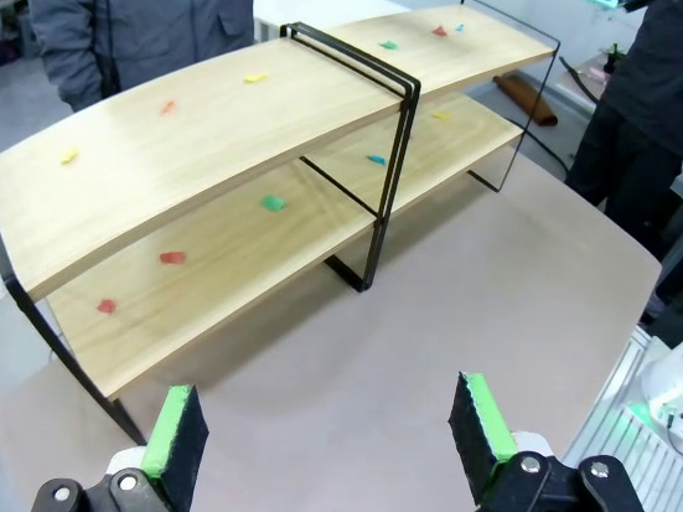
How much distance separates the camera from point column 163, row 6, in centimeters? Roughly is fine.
72 cm
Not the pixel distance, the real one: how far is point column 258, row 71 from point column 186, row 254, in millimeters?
230 mm
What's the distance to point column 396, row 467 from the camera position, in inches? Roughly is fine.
21 in
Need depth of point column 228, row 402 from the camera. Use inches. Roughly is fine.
22 in
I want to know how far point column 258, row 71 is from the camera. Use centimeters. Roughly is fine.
46 cm
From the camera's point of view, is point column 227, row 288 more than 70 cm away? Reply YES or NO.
NO
